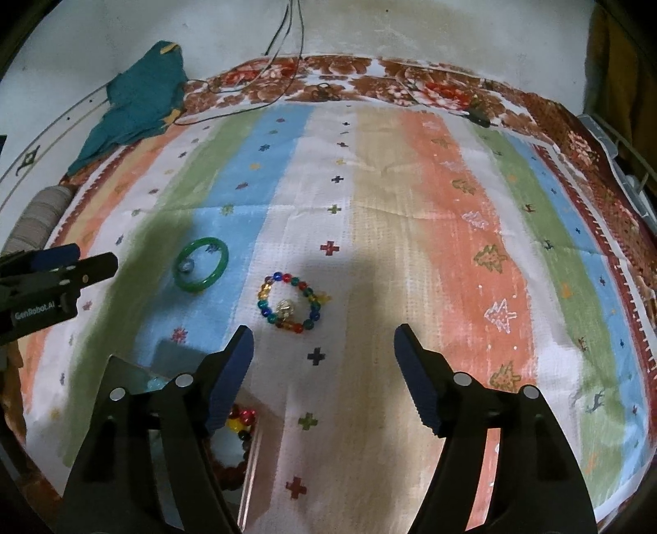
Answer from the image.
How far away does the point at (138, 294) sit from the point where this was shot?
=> Approximately 241 millimeters.
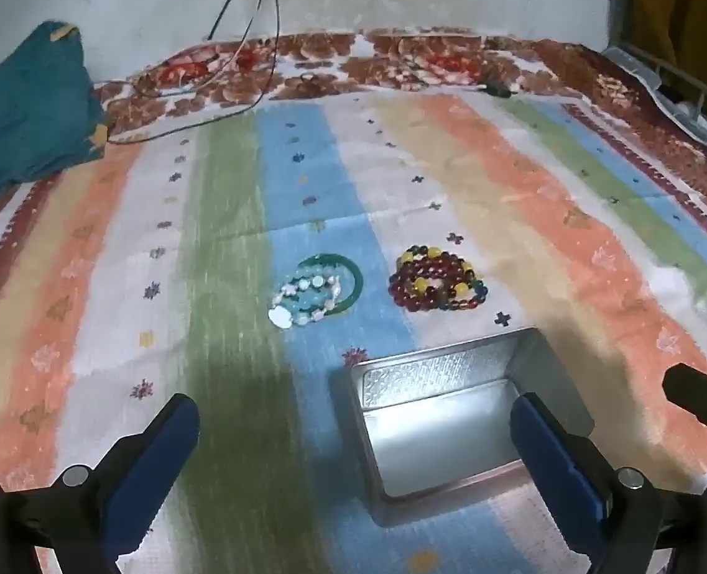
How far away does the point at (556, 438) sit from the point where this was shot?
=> Approximately 81 millimeters.
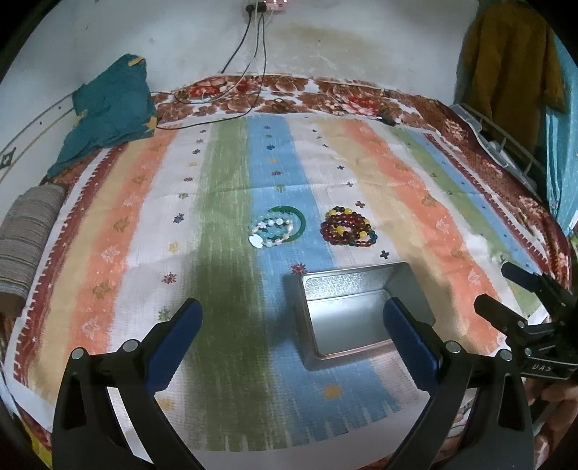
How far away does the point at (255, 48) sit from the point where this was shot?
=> Approximately 689 millimeters.
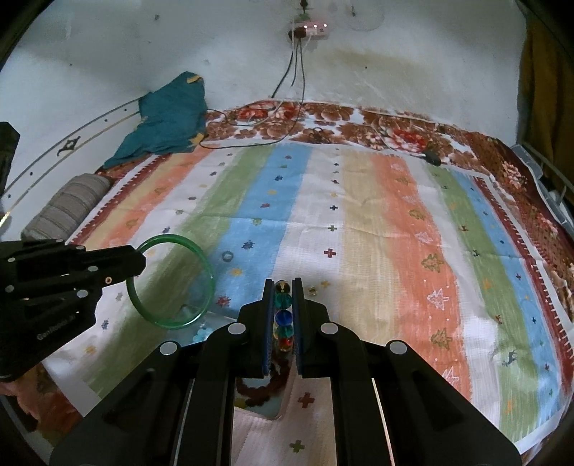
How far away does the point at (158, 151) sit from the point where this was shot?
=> Approximately 740 millimeters.
